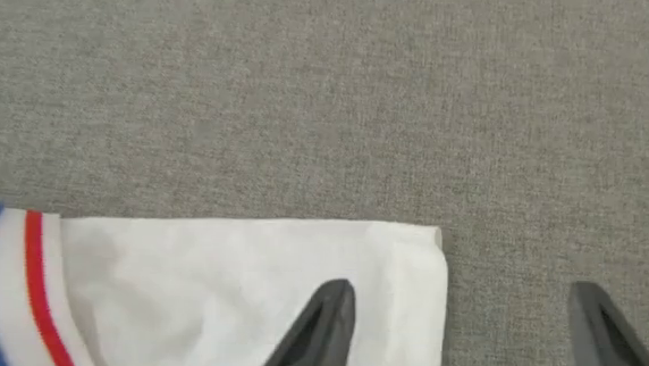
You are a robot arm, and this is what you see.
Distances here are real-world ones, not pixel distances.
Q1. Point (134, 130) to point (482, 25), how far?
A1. Roughly 14 cm.

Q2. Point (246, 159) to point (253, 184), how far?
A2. Roughly 1 cm.

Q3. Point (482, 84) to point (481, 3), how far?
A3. Roughly 4 cm.

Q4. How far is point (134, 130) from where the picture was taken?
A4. Around 23 cm.

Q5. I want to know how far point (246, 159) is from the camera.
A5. I'd estimate 21 cm.

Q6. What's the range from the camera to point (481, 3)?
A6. 24 cm, roughly.

